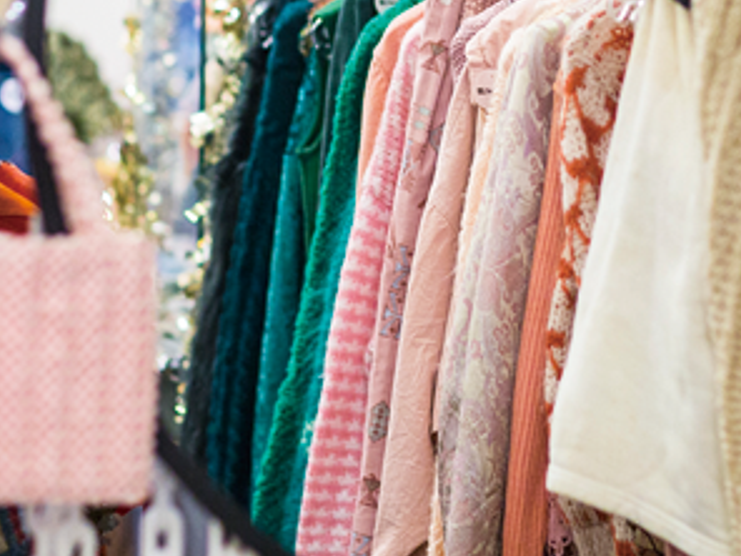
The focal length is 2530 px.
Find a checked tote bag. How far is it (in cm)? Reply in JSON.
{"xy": [23, 336], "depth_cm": 173.2}
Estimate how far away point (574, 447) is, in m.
2.100
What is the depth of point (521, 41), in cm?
231.4
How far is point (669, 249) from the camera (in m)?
2.124
